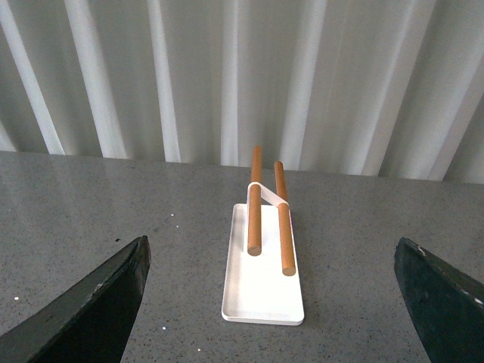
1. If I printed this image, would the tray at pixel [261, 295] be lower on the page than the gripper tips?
yes
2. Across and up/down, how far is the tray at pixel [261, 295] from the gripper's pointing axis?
right 1.9 cm; down 26.6 cm
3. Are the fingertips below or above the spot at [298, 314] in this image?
above
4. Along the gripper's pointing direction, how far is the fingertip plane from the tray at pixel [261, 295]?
about 20.5 cm
